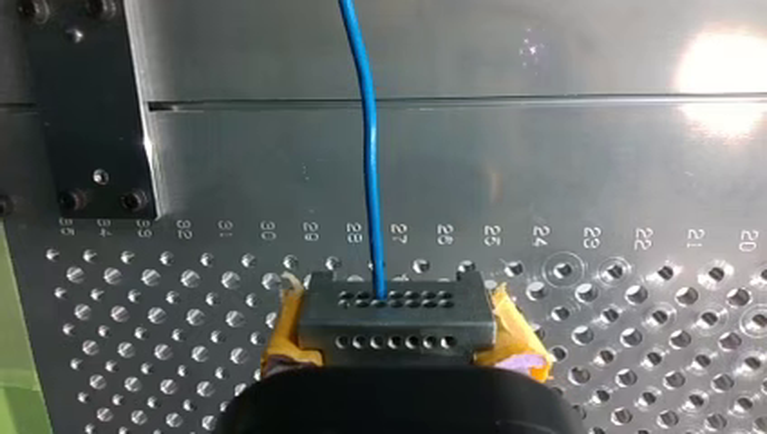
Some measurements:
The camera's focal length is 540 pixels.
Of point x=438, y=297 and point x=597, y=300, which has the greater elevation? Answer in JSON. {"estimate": "point x=438, y=297"}
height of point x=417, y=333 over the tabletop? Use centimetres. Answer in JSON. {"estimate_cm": 12.5}
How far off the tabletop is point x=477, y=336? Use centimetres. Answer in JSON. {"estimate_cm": 12.4}
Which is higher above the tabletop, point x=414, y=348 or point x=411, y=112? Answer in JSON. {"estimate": "point x=414, y=348"}
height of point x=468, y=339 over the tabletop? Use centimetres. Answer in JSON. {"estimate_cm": 12.4}
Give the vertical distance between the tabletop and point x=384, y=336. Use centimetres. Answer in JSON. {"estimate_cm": 12.6}
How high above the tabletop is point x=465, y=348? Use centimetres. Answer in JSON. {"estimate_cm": 12.4}
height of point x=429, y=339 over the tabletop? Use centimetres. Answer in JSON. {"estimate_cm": 12.5}
